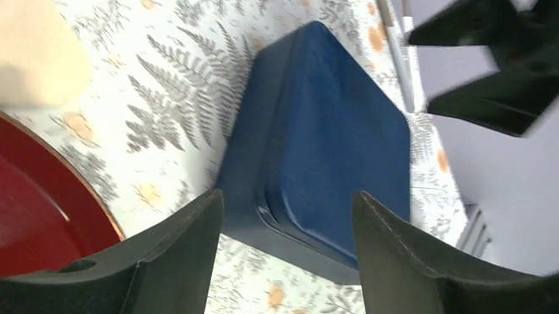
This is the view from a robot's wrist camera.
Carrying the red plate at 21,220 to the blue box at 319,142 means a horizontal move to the right in the frame.
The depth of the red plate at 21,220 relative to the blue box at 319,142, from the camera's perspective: closer.
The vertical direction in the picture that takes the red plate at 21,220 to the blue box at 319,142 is up.
